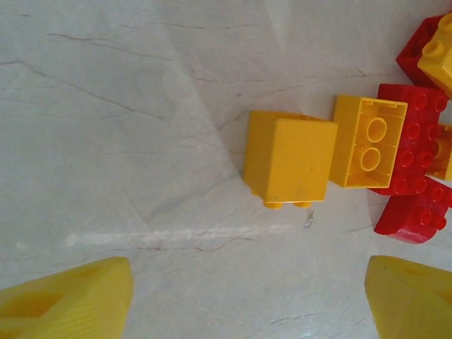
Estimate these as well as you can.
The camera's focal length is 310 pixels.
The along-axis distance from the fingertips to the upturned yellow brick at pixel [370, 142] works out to 83mm.
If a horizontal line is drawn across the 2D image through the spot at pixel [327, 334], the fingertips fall above it.
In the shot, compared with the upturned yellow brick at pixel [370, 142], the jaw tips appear lower.
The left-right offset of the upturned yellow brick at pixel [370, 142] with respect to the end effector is 66mm right.
